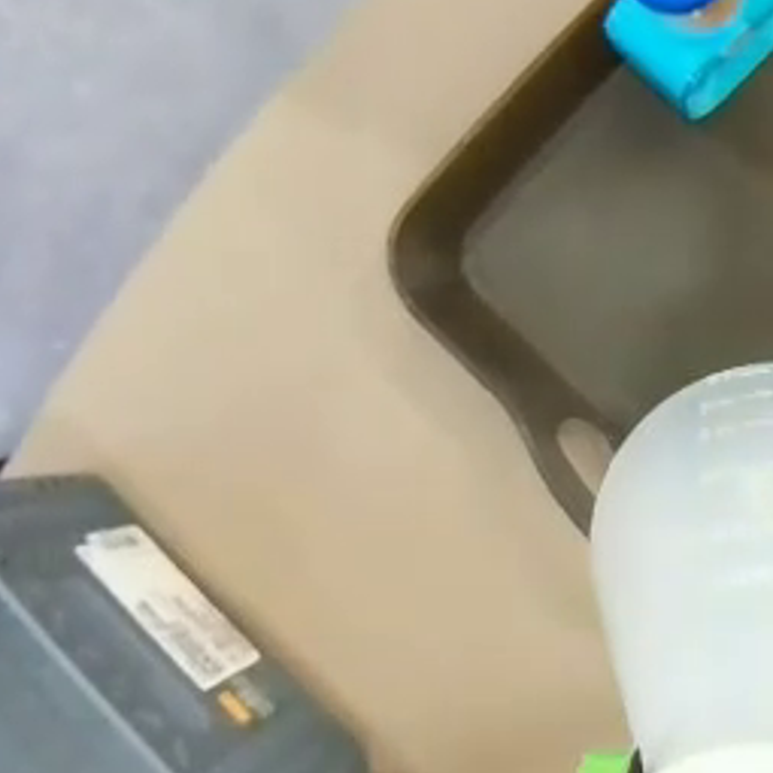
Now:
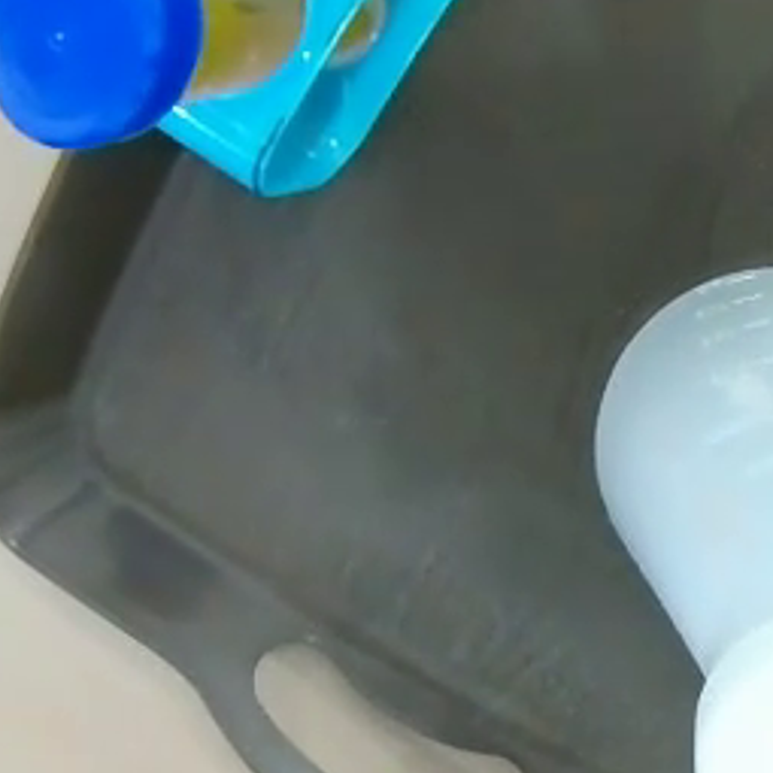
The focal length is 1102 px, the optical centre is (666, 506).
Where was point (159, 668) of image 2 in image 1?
[462, 437]
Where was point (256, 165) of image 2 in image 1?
[687, 77]
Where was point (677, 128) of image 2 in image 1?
out of view
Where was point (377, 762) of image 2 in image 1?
hidden
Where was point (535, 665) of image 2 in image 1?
hidden
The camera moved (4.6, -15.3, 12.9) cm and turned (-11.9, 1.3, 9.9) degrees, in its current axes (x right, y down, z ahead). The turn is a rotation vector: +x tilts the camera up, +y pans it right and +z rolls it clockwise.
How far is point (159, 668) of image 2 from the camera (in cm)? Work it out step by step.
Same point in image 1: (462, 437)
Lens distortion: too large to triangulate
Estimated depth ≈ 30.3 cm
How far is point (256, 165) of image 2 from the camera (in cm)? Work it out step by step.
Same point in image 1: (687, 77)
Lens distortion: too large to triangulate
Estimated depth ≈ 19.4 cm
